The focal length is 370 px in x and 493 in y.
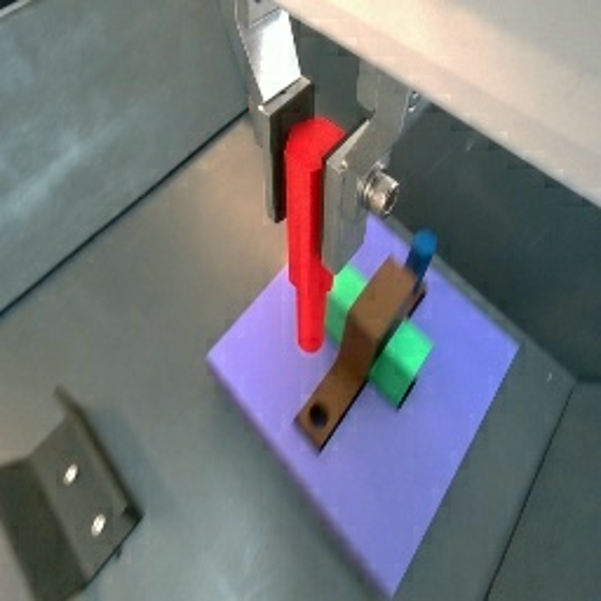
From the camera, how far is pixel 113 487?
321mm

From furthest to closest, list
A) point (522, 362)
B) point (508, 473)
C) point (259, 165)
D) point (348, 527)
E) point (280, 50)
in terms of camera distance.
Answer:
1. point (259, 165)
2. point (522, 362)
3. point (508, 473)
4. point (348, 527)
5. point (280, 50)

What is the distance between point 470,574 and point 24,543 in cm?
40.5

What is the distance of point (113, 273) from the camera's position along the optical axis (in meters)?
0.464

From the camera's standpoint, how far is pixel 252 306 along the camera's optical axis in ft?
1.275

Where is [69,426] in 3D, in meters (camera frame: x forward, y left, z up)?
(0.382, 0.236, -0.099)

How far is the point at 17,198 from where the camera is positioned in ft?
1.439

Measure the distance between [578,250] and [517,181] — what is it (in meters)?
0.077

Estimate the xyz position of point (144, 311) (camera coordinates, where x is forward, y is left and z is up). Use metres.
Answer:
(0.444, 0.182, -0.010)

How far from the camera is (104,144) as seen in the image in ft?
1.587

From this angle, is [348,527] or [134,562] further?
[134,562]

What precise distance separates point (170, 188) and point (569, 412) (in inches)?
21.16

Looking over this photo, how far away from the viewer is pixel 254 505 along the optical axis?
362mm

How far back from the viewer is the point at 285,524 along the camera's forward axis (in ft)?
1.168

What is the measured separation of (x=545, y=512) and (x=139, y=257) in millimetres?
499

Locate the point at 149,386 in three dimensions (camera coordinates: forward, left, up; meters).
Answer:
(0.408, 0.162, -0.072)

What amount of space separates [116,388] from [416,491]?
0.322 meters

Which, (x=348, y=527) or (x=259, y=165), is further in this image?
(x=259, y=165)

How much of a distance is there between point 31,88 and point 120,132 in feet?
0.333

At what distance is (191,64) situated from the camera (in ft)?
1.760

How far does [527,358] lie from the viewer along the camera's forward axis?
0.432 metres

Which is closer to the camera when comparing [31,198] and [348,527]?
[348,527]

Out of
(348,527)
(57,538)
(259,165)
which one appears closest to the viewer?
(348,527)
